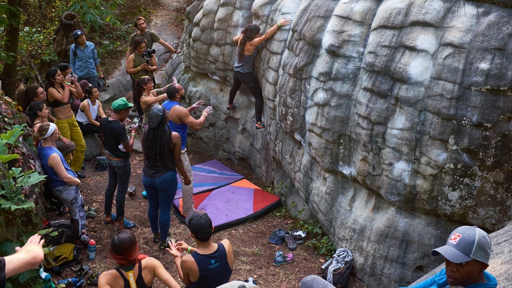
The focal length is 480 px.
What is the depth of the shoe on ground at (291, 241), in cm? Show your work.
Edge pixels: (286, 231), (294, 250)
Physical span ~ 29.3 cm
Span in the image = sqrt((294 - 286)**2 + (250 - 231)**2) = 21 px
Depth = focal length * physical span / span in the image = 480 * 29.3 / 21 = 669.7 cm
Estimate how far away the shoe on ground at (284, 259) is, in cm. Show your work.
Edge pixels: (273, 258), (293, 258)
Physical span ~ 26.7 cm
Span in the image = 293 - 273 = 20 px
Depth = focal length * physical span / span in the image = 480 * 26.7 / 20 = 640.8 cm
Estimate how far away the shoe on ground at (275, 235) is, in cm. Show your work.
Edge pixels: (268, 237), (284, 237)
Physical span ~ 24.1 cm
Span in the image = 284 - 268 = 16 px
Depth = focal length * physical span / span in the image = 480 * 24.1 / 16 = 723.0 cm
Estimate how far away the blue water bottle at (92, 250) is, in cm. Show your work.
Edge pixels: (92, 239), (91, 259)
Physical span ~ 26.0 cm
Span in the image = sqrt((92 - 91)**2 + (259 - 239)**2) = 20 px
Depth = focal length * physical span / span in the image = 480 * 26.0 / 20 = 624.0 cm
